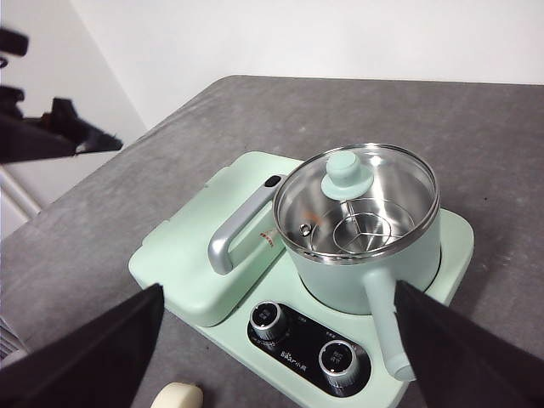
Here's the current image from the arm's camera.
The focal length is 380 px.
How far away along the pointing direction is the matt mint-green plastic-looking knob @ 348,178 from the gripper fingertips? Estimated 217 millimeters.
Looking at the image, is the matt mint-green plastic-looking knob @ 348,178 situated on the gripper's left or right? Easy: right.
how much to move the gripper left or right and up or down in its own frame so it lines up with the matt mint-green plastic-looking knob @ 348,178 Move 61 millimeters right and 30 millimeters down.
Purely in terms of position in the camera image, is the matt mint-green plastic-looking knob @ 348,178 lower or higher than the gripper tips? The matt mint-green plastic-looking knob @ 348,178 is higher in the camera image.
